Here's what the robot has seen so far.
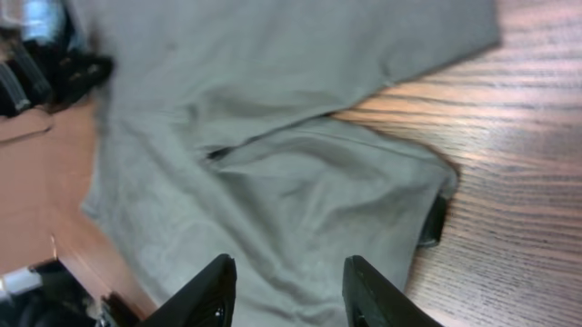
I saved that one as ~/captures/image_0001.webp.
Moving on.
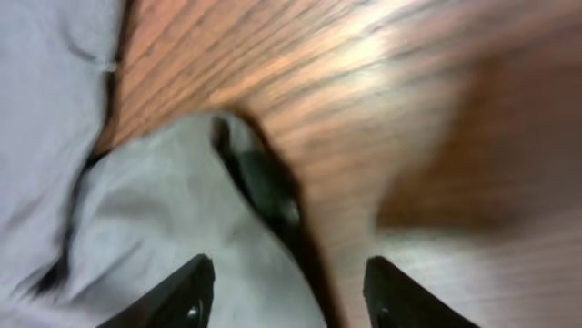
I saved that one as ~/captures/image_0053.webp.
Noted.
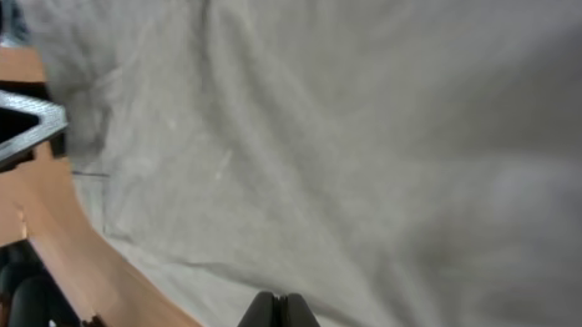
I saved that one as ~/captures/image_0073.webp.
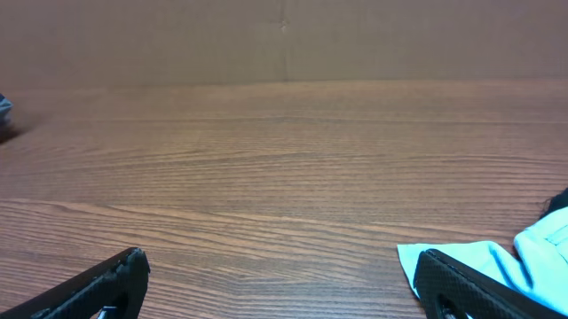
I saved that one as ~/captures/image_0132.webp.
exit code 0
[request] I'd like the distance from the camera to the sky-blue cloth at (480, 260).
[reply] About 25.0 cm.
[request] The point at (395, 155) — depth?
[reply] About 38.3 cm.
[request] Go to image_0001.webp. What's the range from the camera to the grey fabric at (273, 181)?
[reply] About 25.1 cm.
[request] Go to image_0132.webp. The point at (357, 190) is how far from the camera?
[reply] About 34.0 cm.
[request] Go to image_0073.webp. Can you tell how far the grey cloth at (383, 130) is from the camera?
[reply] About 16.1 cm.
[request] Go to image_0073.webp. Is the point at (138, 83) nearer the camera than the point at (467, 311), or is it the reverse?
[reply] The point at (467, 311).
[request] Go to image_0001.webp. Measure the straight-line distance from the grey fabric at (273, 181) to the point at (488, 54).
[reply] About 17.0 cm.
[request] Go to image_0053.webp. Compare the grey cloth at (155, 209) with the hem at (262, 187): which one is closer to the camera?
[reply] The hem.
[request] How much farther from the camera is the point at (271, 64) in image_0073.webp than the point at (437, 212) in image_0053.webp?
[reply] 10.0 cm.
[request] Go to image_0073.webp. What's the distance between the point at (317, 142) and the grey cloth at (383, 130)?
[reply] About 3.6 cm.
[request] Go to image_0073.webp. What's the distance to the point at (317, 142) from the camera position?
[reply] About 18.7 cm.
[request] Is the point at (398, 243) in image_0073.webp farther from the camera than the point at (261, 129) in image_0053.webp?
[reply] Yes.
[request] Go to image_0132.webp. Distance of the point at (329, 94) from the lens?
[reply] About 54.9 cm.
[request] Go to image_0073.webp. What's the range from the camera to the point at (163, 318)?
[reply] About 35.2 cm.
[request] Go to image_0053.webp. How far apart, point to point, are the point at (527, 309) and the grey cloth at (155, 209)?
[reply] About 15.8 cm.
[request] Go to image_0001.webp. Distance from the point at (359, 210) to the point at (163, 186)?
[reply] About 26.7 cm.
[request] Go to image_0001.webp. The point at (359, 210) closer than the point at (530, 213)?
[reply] No.
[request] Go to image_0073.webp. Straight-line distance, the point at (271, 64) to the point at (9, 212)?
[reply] About 85.3 cm.
